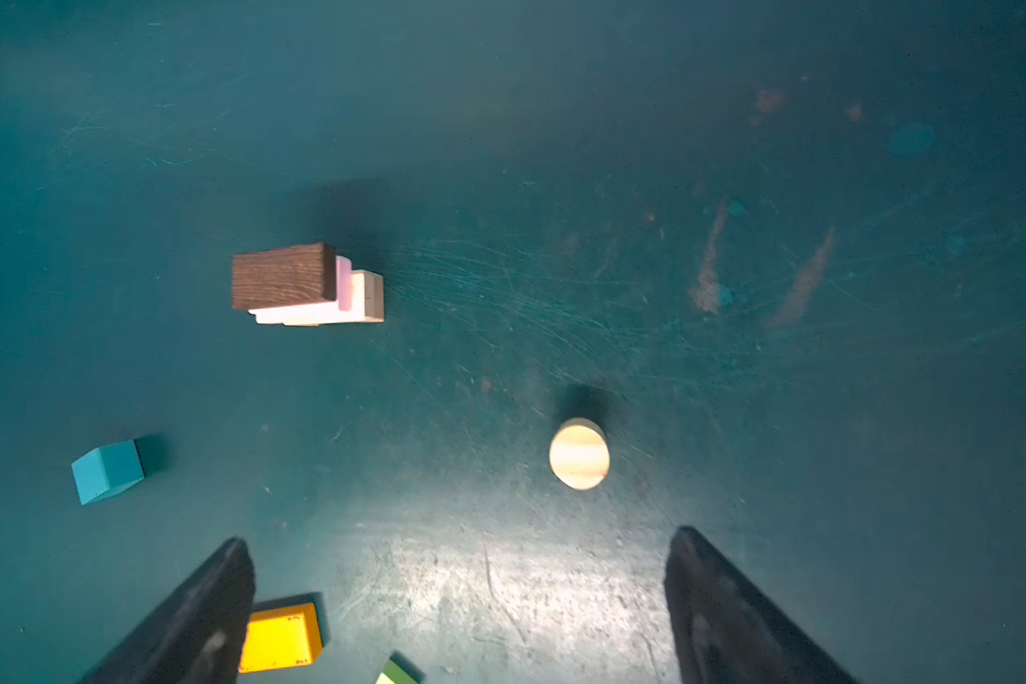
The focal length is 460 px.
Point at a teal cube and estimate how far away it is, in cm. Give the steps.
Pixel: (107, 471)
Endpoints: (100, 448), (114, 495)
Size in pixels = sqrt((114 - 100)**2 + (495 - 448)**2) = 49 px
Physical size ~ 3.4 cm
Depth = focal length * physical size / size in pixels = 460 * 3.4 / 49 = 31.9 cm
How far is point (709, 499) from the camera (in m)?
0.25
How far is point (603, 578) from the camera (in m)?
0.26
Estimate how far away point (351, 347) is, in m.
0.32
